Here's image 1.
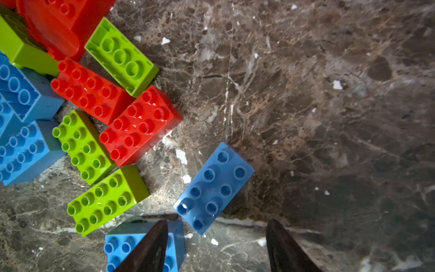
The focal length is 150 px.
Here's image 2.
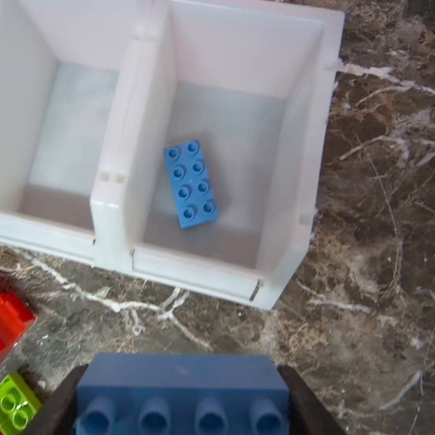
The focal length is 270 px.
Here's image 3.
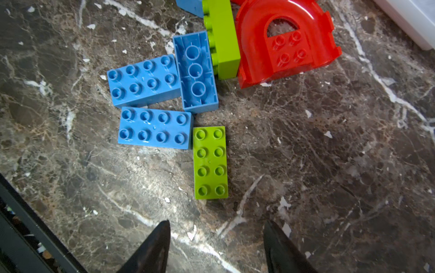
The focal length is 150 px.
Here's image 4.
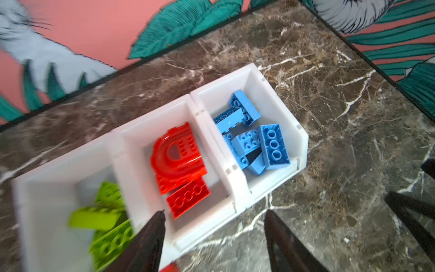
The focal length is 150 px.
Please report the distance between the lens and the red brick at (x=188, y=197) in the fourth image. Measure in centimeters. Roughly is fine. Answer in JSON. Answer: {"answer_cm": 24}
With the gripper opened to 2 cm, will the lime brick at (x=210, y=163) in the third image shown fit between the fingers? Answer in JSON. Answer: {"answer": false}
